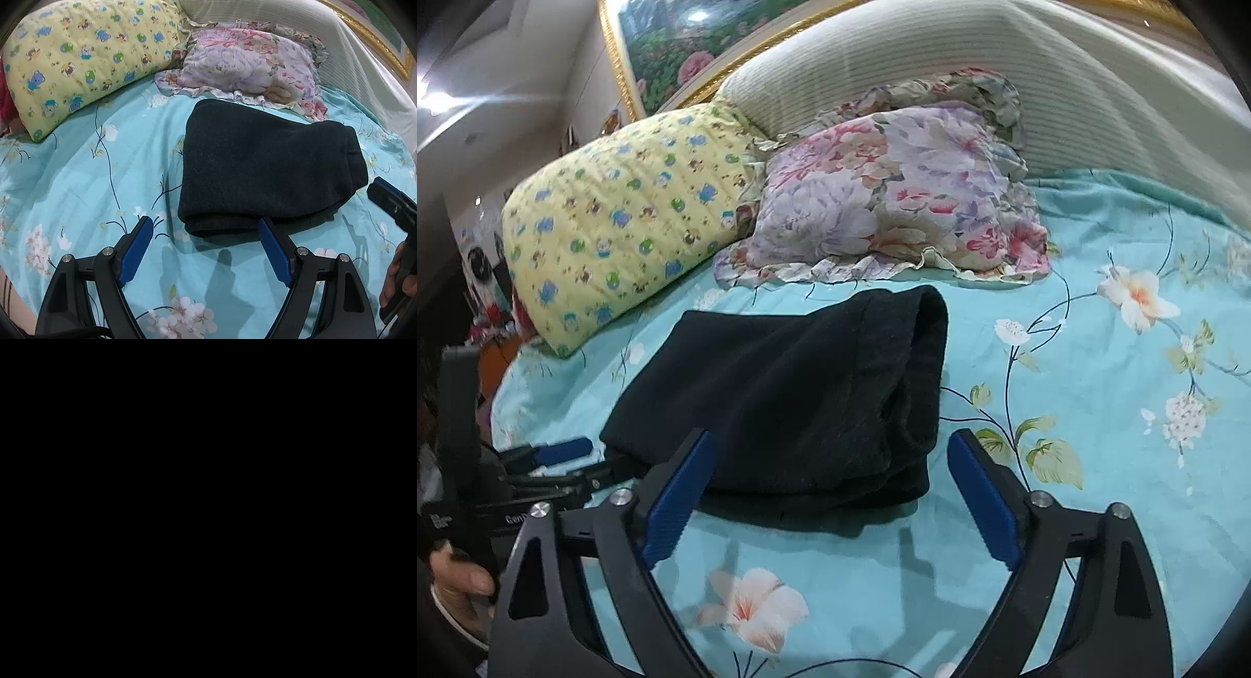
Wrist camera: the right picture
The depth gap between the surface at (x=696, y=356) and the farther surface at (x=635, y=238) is 7.0 in.
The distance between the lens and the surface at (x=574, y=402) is 13.6 in.
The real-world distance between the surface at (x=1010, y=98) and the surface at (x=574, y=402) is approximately 28.1 in.
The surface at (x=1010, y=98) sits 10.3 in from the camera.
